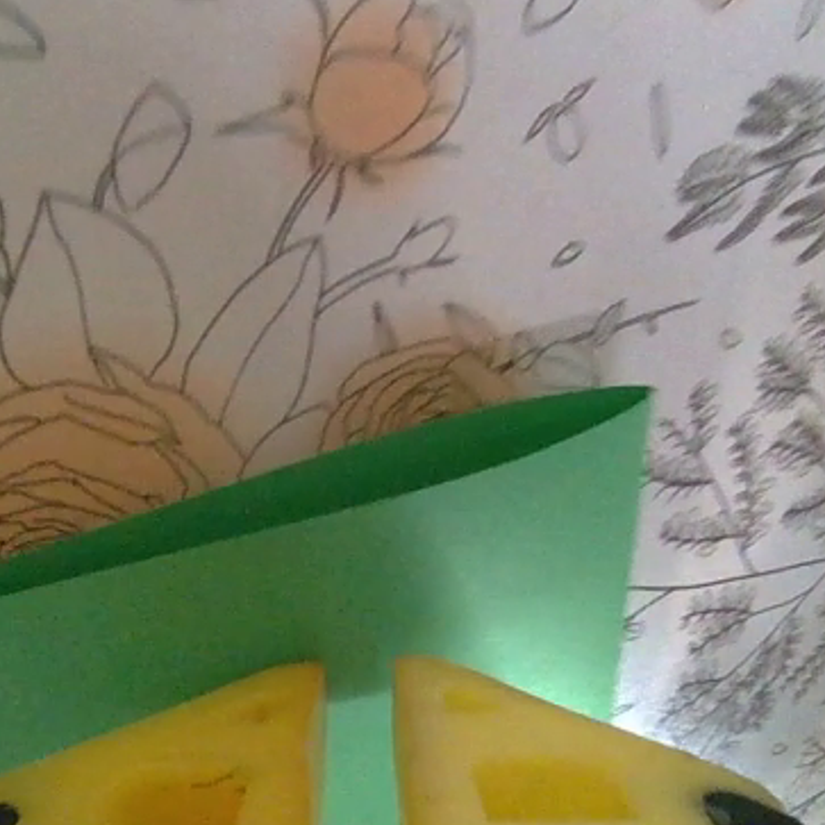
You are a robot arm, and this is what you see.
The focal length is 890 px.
How far must the fingertips go to be at the green paper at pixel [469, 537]? Measure in centimeters. Round it. Use a full sentence.
The gap between the jaw tips and the green paper is about 2 cm.
